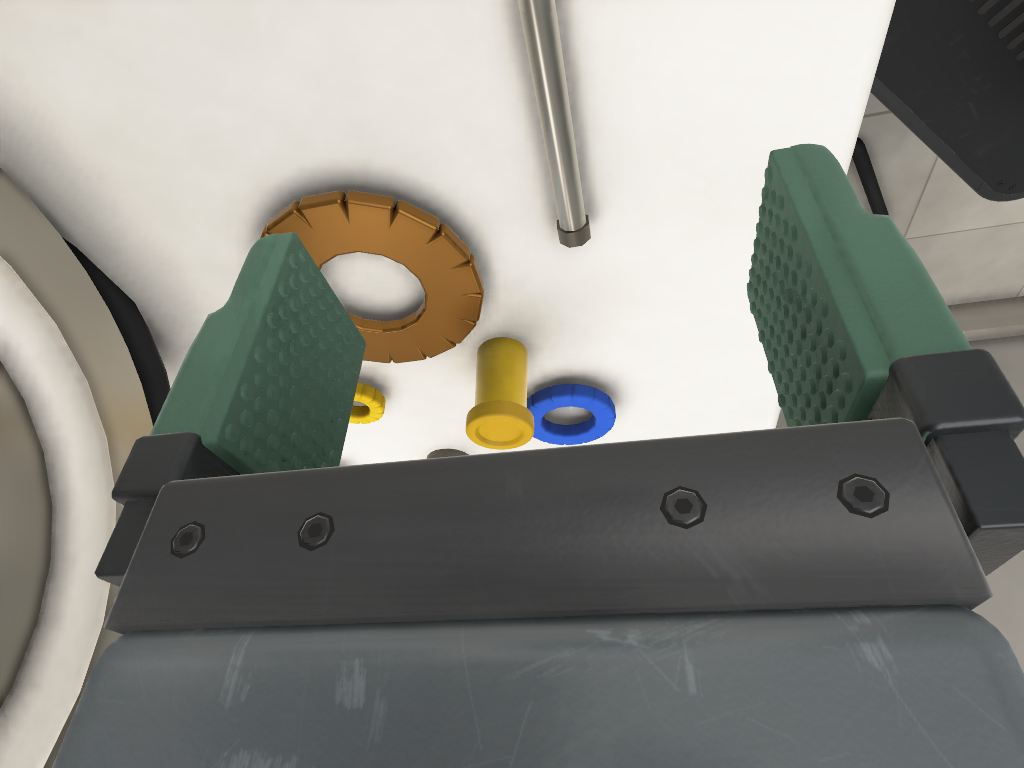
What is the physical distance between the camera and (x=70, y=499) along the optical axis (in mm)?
246

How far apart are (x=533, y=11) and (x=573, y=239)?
0.091m

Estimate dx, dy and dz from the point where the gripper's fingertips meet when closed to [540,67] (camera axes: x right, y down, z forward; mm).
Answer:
(5, -80, 66)

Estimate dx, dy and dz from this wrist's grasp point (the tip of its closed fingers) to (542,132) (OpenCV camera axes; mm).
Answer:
(7, -68, 88)

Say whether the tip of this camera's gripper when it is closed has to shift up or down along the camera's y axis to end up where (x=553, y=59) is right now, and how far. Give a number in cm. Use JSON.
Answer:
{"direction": "up", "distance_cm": 8.2}

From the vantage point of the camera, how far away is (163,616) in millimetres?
67

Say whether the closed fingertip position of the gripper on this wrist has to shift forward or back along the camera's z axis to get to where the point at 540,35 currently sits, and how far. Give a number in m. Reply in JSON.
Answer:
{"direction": "forward", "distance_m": 0.057}

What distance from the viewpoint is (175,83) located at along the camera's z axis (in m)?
0.213

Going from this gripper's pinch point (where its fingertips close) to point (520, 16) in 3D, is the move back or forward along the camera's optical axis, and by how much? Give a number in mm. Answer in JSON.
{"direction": "forward", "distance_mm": 64}

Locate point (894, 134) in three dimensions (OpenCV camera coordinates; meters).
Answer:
(0.667, -0.435, 1.001)

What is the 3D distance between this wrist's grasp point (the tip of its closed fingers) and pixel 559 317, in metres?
0.185

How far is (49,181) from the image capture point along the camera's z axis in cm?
24.8

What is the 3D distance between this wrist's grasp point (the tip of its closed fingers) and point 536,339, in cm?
19.9

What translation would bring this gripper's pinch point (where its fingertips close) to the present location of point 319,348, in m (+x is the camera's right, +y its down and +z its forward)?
(-0.047, 0.019, -0.001)

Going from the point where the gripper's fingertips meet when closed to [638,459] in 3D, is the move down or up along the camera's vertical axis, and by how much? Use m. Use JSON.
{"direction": "down", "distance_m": 0.036}

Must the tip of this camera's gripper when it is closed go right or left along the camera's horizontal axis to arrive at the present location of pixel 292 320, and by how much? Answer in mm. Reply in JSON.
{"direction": "left", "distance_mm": 49}

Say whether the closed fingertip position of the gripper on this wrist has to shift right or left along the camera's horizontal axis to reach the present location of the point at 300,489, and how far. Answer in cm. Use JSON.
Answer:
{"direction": "left", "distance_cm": 3.2}

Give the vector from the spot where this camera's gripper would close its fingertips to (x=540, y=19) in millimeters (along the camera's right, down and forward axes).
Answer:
(5, -88, 53)
